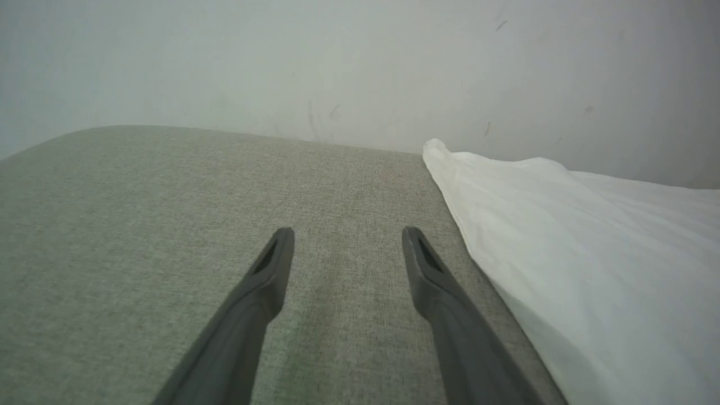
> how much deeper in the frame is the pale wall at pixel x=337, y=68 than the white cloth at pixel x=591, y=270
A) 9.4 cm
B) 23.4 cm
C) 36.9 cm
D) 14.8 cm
B
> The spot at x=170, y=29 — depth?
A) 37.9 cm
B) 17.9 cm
A
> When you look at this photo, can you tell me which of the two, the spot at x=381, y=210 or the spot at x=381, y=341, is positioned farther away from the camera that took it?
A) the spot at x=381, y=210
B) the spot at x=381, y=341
A
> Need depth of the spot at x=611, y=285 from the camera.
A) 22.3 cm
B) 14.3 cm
B
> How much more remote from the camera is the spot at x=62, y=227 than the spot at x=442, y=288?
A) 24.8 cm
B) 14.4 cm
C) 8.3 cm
C
